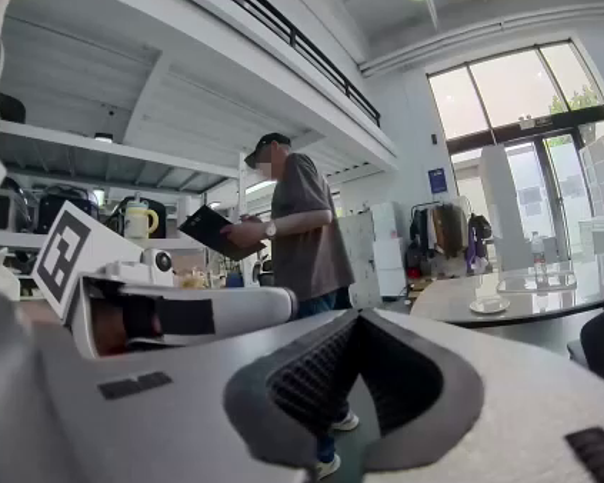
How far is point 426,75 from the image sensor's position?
317.9cm

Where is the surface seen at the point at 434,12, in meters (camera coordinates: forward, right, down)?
(2.084, 2.224, -4.289)

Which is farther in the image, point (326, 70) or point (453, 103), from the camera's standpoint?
point (453, 103)

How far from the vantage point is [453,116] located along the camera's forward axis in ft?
10.07

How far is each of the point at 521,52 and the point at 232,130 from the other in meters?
5.80

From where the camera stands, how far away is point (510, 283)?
0.73m

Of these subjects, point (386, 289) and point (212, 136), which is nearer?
point (212, 136)

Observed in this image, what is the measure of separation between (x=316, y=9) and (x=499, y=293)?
4630mm

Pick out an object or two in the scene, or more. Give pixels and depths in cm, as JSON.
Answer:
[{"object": "small white plate", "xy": [486, 306], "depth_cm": 62.0}]

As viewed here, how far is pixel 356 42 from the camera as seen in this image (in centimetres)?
319.8

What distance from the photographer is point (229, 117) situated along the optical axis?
7.636ft

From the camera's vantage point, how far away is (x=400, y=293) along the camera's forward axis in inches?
131.06

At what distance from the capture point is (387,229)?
3494 millimetres

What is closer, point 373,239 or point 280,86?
point 280,86

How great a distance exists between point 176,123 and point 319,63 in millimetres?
2071

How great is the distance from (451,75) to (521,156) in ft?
7.71

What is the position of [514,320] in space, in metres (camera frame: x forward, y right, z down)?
(0.479, 0.659, 0.301)

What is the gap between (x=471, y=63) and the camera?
2562mm
